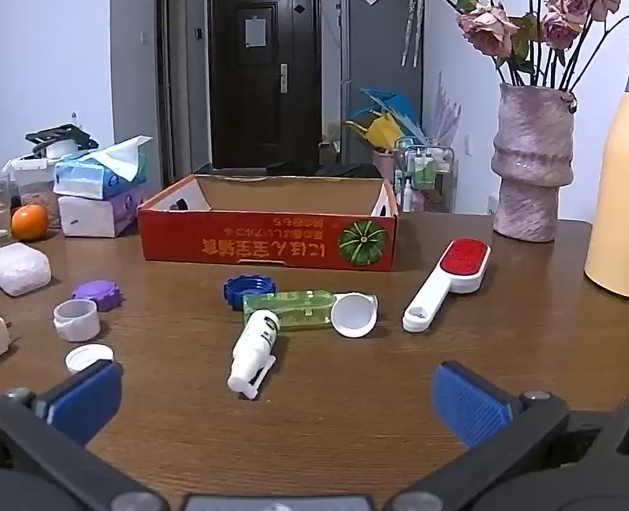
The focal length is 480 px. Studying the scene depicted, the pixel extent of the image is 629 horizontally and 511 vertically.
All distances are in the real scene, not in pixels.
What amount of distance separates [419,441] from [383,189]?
0.507 metres

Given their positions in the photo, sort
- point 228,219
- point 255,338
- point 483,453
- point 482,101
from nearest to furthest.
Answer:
point 483,453, point 255,338, point 228,219, point 482,101

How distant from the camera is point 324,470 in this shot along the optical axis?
0.931ft

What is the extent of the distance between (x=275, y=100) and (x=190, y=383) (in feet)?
15.514

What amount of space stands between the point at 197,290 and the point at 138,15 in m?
3.217

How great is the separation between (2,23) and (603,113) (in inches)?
135.53

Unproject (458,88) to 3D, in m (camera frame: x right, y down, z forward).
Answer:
(0.706, -0.801, 2.154)

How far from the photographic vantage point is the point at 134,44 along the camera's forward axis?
2.994 meters

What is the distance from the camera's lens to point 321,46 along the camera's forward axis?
456.5 cm

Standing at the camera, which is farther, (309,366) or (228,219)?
(228,219)

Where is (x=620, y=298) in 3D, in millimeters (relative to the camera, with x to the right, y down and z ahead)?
(387, 54, 513)

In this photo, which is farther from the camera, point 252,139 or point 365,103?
point 252,139

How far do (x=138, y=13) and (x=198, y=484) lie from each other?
3.502m

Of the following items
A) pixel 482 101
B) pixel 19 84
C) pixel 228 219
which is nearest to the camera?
pixel 228 219

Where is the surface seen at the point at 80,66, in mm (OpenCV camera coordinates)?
(-1474, -1216, 2631)

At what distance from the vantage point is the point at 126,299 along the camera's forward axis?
504mm

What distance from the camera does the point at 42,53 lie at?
101.81 inches

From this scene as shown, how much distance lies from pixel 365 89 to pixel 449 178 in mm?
953

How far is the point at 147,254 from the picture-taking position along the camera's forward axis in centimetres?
61.0

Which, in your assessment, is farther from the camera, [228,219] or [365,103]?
[365,103]

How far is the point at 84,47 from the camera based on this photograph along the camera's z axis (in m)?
2.591

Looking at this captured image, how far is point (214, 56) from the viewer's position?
15.172 feet

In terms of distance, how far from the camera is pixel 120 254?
0.635 metres
